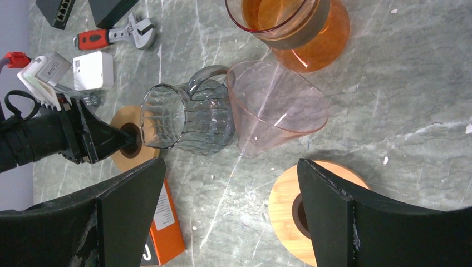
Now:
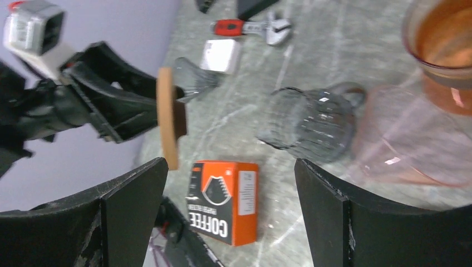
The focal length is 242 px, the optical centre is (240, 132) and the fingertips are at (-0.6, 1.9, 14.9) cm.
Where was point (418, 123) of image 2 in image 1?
[283, 88]
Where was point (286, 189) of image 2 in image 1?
[197, 186]
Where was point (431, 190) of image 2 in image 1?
[308, 142]
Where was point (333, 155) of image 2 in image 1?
[224, 139]
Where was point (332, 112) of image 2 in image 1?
[209, 98]
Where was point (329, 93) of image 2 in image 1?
[195, 80]
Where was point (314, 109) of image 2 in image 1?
[188, 100]
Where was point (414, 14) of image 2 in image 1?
out of view
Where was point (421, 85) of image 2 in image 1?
[274, 55]
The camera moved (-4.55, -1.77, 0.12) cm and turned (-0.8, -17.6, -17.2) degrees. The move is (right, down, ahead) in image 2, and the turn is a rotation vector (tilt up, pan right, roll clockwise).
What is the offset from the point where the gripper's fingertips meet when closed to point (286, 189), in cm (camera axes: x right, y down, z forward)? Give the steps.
Match in image 1: (197, 186)
Lens distortion: small
Corrected for the turn = (197, 186) rotated by (0.8, 17.6, 17.2) degrees = (258, 178)
Disparity in x = 258 - 286 = -28 px
Pixels from centre = 258 - 240 = 18 px
Depth = (focal length * move right - pixels from centre * move ahead) / disparity = (242 * (-4.55) - 18 * 0.12) / (-28) = (-1101.1 - 2.16) / (-28) = -1103.26 / (-28) = 39.4 cm
Right of the camera = (x - centre x) * depth / focal length = (286 - 240) * 39.4 / 242 = 7.5 cm
Down from the camera = (y - centre y) * depth / focal length = (189 - 132) * 39.4 / 242 = 9.3 cm
Offset = (right, down, depth) - fingertips = (7.5, 9.3, 39.4) - (-0.6, 1.9, 14.9) = (8.1, 7.4, 24.5) cm
Is that point where the fingertips would close? no
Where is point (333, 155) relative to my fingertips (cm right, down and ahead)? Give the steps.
Match in image 1: (224, 139)
Lens distortion: small
Corrected for the turn = (224, 139) rotated by (0.8, 17.6, 17.2) degrees = (297, 142)
Disparity in x = 297 - 333 = -36 px
Pixels from centre = 297 - 240 = 57 px
Depth = (focal length * move right - pixels from centre * move ahead) / disparity = (242 * (-4.55) - 57 * 0.12) / (-36) = (-1101.1 - 6.84) / (-36) = -1107.94 / (-36) = 30.8 cm
Right of the camera = (x - centre x) * depth / focal length = (333 - 240) * 30.8 / 242 = 11.8 cm
Down from the camera = (y - centre y) * depth / focal length = (155 - 132) * 30.8 / 242 = 2.9 cm
Offset = (right, down, depth) - fingertips = (11.8, 2.9, 30.8) - (-0.6, 1.9, 14.9) = (12.4, 1.0, 15.9) cm
Is that point where the fingertips would close? no
